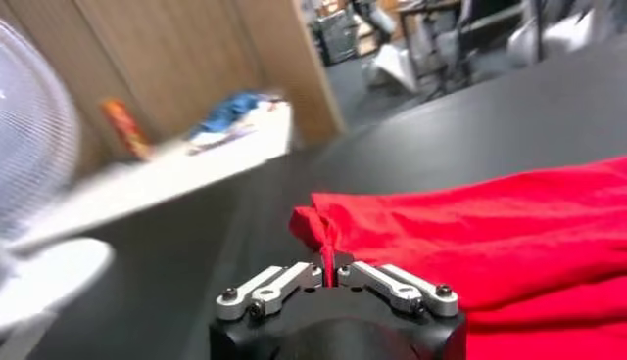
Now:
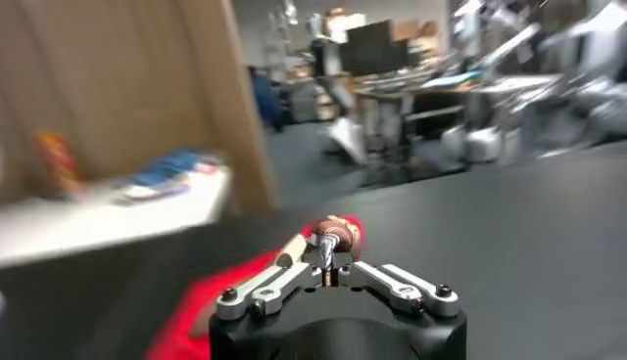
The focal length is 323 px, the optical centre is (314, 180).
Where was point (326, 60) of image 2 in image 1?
out of view
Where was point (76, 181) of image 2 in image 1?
[146, 143]
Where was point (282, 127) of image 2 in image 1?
hidden
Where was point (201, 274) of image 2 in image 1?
[305, 197]
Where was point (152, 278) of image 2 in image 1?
[252, 209]
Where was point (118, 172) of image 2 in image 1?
[180, 130]
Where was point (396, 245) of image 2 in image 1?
[540, 129]
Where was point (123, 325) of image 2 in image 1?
[240, 254]
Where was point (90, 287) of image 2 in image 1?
[192, 226]
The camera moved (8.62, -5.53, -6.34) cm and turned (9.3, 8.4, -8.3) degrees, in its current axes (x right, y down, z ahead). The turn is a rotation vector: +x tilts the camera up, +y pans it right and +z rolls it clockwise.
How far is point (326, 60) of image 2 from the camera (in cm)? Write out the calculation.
In image 1: out of view, so can't triangulate
Depth by eye ~ 295.2 cm
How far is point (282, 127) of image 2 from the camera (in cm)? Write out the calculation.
In image 1: hidden, so can't triangulate
Depth by eye ~ 619.0 cm
